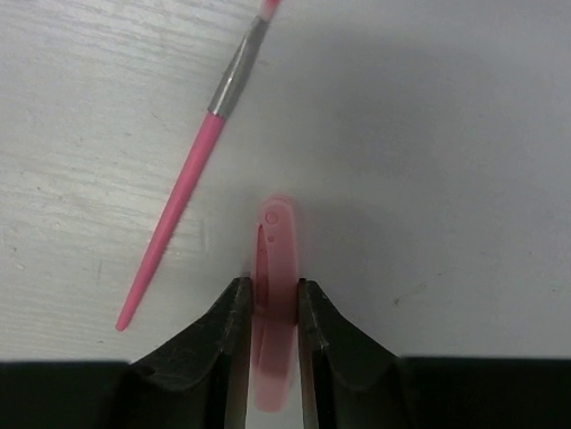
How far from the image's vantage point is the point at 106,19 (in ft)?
0.402

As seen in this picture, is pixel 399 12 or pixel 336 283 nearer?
pixel 399 12

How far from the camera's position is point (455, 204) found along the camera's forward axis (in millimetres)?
146

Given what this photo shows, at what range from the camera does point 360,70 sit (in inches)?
5.17

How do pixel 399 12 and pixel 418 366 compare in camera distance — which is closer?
pixel 418 366

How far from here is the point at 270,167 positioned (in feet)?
0.454

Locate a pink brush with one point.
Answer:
[198, 157]

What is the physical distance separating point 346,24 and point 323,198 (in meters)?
0.052

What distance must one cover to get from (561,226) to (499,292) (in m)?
0.030

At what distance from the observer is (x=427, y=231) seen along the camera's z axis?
148mm

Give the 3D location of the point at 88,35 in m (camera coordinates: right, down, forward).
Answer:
(-0.055, -0.050, 0.123)

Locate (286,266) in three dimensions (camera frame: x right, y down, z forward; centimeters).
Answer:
(0.0, 1.7, 14.2)

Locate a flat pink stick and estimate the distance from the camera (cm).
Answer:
[276,233], 14.1 cm

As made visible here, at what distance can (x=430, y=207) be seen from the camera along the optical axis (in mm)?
146

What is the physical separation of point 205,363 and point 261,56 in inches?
3.46

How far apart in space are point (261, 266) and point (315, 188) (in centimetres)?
3.1

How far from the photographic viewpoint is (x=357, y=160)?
0.458ft

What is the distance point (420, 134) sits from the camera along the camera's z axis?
0.138 metres
